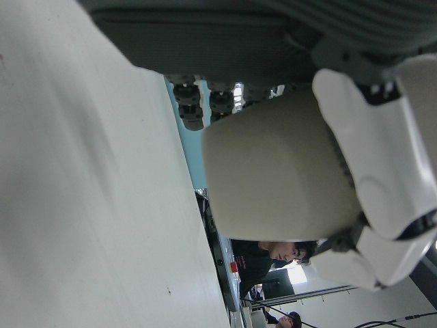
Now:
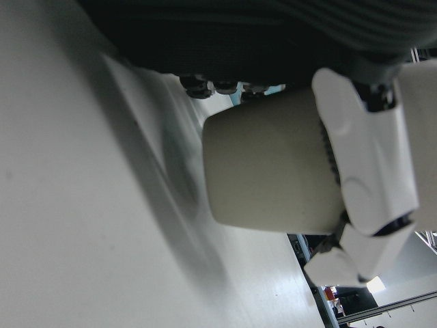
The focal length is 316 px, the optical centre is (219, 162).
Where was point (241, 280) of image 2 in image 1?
[98, 207]
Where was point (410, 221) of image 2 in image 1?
on the gripper
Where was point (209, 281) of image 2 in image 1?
[51, 190]
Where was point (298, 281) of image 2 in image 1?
[195, 244]
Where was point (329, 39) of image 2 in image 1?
on the gripper
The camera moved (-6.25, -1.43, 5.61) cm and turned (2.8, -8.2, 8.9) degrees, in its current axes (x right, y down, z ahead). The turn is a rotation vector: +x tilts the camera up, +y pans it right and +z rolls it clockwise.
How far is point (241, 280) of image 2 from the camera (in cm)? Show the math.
Match in image 1: (98, 207)
Lens distortion: small
With the camera's turn undone = (98, 207) rotated by (-2.8, 8.2, -8.9) degrees = (156, 235)
Parallax in x = 156 - 241 = -85 px
Pixels from centre = 156 - 219 = -63 px
Depth = (focal length * move right - pixels from centre * move ahead) / parallax = (316 * (-6.25) - (-63) * 5.61) / (-85) = (-1975 - (-353.43)) / (-85) = -1621.57 / (-85) = 19.1 cm
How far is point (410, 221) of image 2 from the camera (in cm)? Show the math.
Match in image 1: it moves with the camera, so can't triangulate
Depth by eye ≈ 9.4 cm
